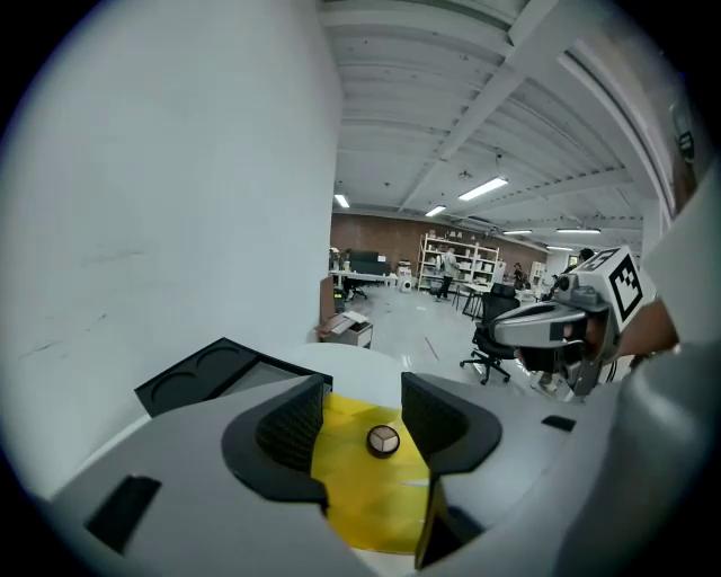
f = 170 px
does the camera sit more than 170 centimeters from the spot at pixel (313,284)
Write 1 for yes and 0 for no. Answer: 0
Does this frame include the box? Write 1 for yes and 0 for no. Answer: 1
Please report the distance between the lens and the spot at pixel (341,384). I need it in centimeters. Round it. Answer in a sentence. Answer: Relative to the camera, the spot at pixel (341,384) sits at a depth of 33 centimeters.
